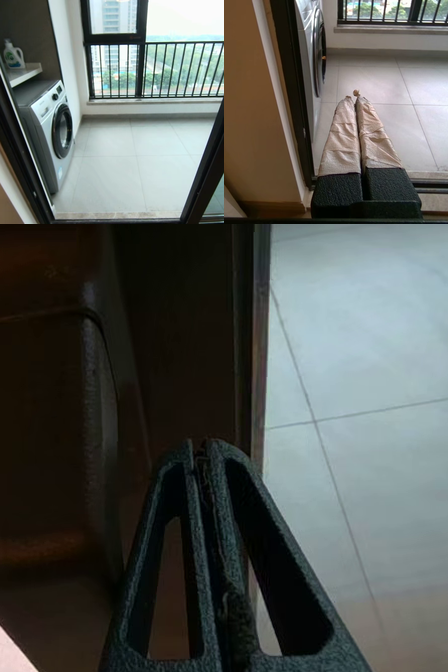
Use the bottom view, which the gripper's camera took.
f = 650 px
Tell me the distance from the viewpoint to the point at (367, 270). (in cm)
About 156.6 centimetres

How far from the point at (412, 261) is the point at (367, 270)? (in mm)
About 104 millimetres

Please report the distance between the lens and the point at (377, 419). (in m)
About 1.366 metres

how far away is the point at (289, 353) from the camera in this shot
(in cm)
About 144.8 centimetres

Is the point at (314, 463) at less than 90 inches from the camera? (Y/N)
Y

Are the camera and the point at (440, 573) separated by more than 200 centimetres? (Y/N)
N

